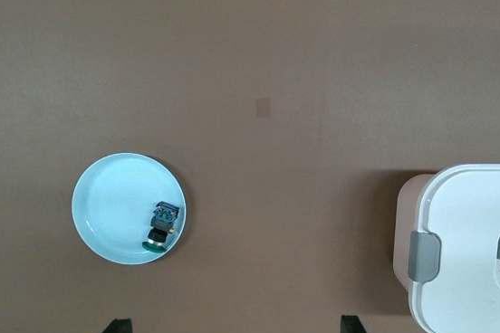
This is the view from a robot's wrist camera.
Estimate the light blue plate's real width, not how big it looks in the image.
18.0 cm
